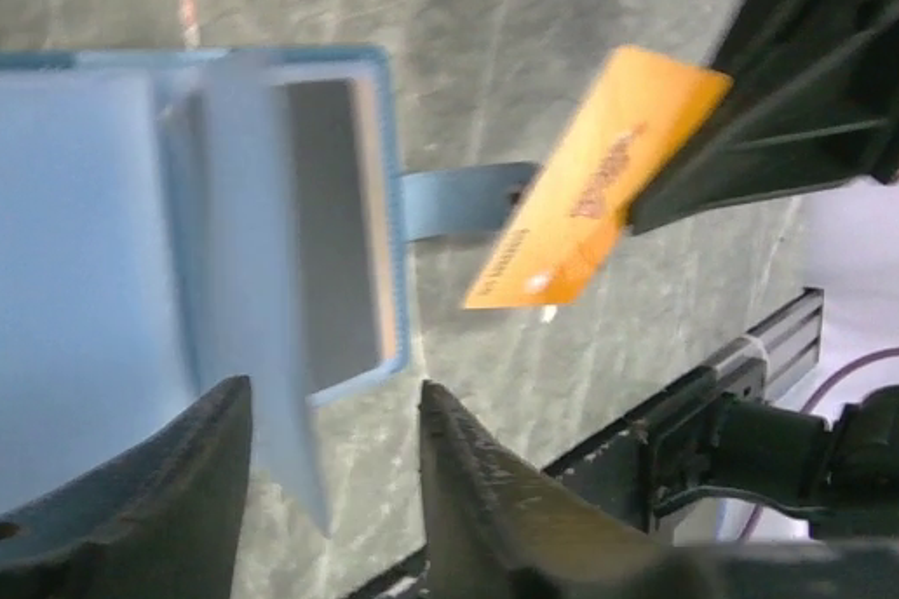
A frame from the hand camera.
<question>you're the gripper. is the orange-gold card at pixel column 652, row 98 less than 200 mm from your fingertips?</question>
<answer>yes</answer>
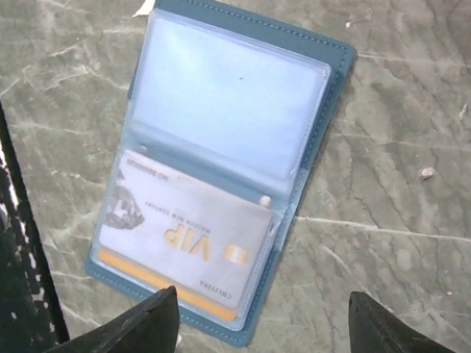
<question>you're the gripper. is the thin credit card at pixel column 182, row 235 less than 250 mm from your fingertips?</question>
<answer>yes</answer>
